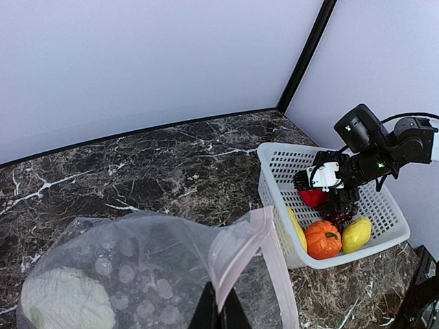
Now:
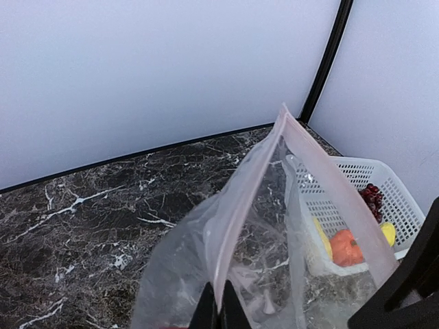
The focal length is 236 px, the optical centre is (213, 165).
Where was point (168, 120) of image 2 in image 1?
[141, 104]
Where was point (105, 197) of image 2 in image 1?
[73, 181]
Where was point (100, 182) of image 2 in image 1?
[68, 166]
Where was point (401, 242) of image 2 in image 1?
[377, 236]
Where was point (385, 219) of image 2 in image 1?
[361, 212]
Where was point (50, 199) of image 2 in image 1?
[17, 183]
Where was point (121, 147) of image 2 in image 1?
[92, 130]
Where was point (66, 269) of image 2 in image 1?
[32, 258]
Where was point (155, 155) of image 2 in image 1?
[126, 139]
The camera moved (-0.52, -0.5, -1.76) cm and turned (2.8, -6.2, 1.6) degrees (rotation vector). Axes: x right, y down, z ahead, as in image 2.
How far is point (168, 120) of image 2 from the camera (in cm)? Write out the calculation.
Same point in image 1: (141, 104)
Lens distortion: too large to triangulate
Depth ≈ 56.9 cm
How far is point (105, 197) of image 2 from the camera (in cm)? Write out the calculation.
Same point in image 1: (73, 181)
Lens distortion: too large to triangulate
Depth ≈ 44.2 cm
